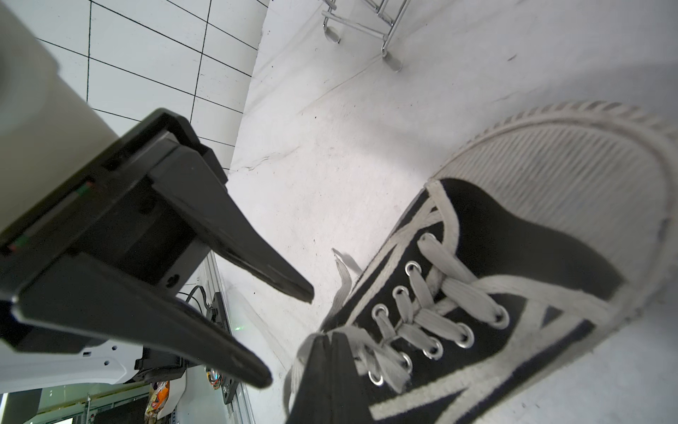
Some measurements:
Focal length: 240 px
What's the camera's distance to the spot at pixel (429, 316) (cm)?
Around 10.8 centimetres

What distance is the spot at pixel (525, 74) from the camera at (cm)?
Around 13.3 centimetres

What's the distance from my viewpoint to the spot at pixel (473, 101) (cm)?
Around 15.3 centimetres

The spot at pixel (300, 367) nearer to the lens than the spot at pixel (278, 196)?
Yes

What's the camera depth reading for the spot at pixel (298, 283) (cm)?
Around 10.5 centimetres

What's the distance from my viewpoint to the spot at pixel (517, 70) (cm)?
Around 13.6 centimetres

